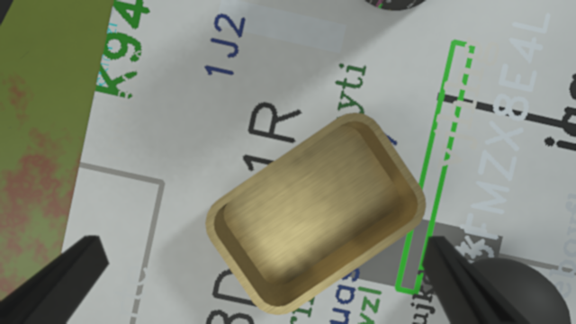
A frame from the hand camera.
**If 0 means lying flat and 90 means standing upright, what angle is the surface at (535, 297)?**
Roughly 37°

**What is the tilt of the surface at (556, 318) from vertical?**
Roughly 67°

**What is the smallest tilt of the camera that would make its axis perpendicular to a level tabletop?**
Roughly 1°

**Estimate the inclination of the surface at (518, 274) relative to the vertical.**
Roughly 26°

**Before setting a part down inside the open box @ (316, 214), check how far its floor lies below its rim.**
Roughly 1 inch

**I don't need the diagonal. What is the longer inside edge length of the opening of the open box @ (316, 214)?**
Roughly 4 inches

